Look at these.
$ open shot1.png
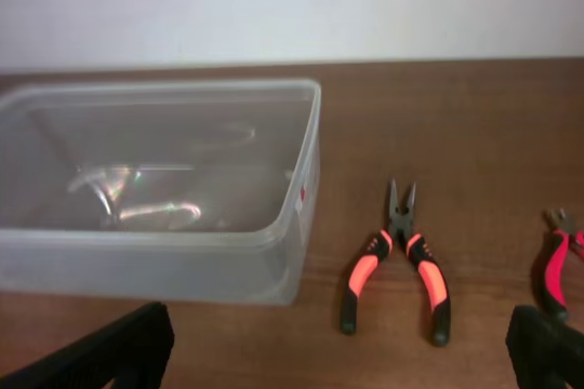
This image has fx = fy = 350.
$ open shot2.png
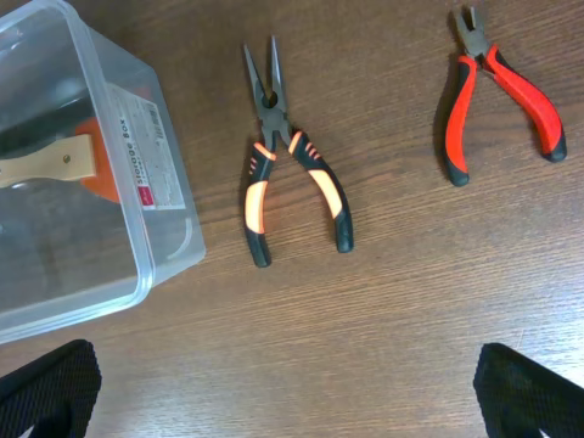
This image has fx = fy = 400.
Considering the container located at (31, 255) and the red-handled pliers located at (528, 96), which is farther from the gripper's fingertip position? The container.
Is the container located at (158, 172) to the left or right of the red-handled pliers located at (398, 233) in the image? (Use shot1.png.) Left.
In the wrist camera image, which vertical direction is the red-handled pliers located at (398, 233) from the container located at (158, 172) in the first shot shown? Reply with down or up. Down.
